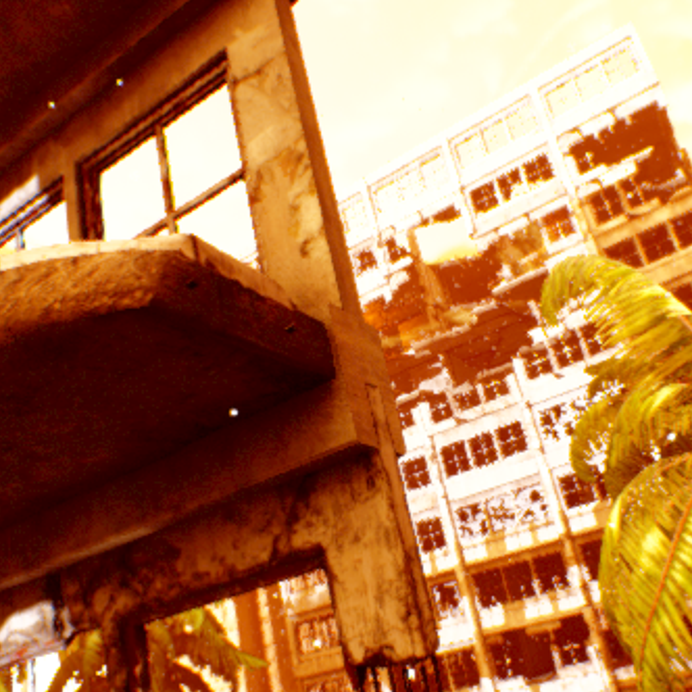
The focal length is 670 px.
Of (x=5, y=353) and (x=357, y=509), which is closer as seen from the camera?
(x=5, y=353)

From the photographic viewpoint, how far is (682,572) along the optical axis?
15.6 feet

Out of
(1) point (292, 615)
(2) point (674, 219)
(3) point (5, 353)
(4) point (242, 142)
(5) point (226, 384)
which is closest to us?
(3) point (5, 353)

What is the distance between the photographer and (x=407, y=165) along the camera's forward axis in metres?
36.8

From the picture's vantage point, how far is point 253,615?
44897 millimetres

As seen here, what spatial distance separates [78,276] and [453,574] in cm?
2943

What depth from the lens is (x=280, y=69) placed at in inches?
153

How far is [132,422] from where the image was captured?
298 cm

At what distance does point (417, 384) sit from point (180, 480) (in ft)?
118

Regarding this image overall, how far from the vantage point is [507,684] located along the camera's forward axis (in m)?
26.4

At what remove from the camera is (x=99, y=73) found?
468 cm

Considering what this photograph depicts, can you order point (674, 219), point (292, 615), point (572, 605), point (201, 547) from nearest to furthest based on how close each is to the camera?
point (201, 547) < point (572, 605) < point (674, 219) < point (292, 615)

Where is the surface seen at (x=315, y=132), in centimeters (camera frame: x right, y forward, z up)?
(-14, 382, 115)

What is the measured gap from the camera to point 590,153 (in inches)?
1342

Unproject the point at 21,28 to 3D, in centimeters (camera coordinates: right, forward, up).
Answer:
(-198, 454, 193)

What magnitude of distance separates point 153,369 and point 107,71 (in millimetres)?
2953

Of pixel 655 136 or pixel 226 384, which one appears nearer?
pixel 226 384

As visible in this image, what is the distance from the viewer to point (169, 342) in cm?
236

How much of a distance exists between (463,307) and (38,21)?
3706cm

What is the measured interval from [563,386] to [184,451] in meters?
27.3

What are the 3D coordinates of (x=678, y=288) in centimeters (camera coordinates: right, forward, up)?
(1400, 2717, 232)

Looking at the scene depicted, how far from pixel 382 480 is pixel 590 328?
30687 mm

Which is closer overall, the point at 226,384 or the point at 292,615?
the point at 226,384
